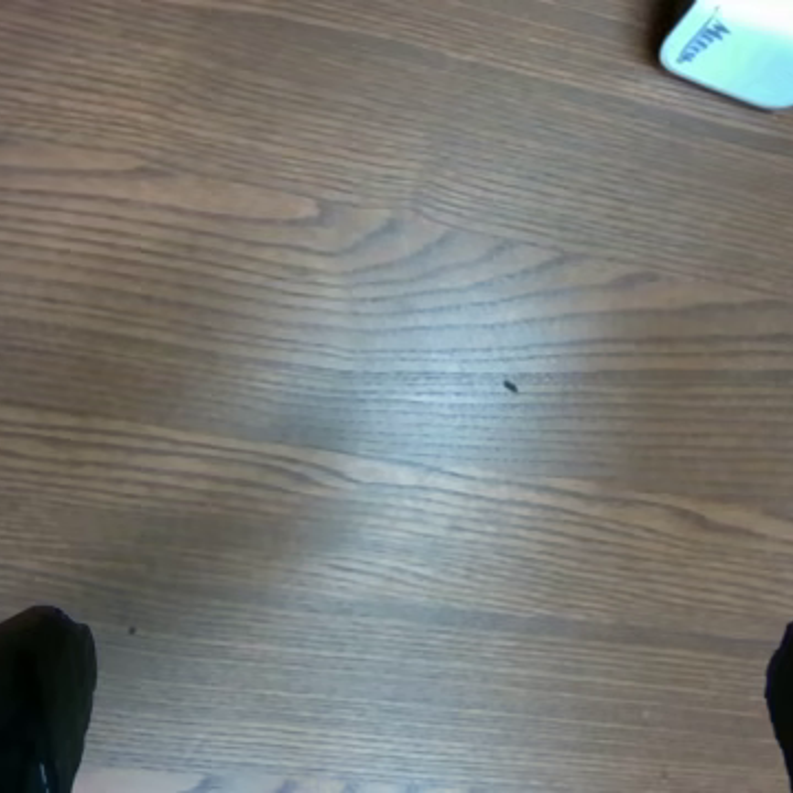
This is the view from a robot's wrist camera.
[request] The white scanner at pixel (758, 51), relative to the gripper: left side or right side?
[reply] right
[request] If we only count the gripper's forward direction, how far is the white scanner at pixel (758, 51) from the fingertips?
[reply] around 0.33 meters
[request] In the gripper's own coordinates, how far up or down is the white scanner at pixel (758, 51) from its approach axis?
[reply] 0.07 meters up
